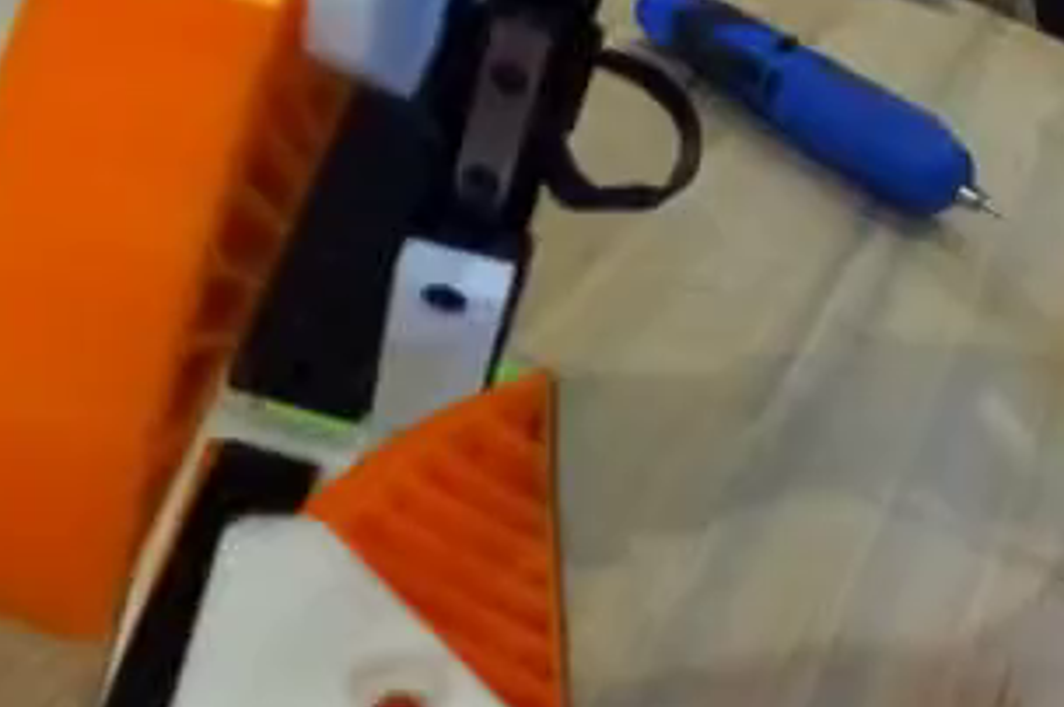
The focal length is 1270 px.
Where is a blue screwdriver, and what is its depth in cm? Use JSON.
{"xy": [848, 124], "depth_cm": 61.8}
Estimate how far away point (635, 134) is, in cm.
61.8
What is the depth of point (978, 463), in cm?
48.3
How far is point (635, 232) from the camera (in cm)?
54.8
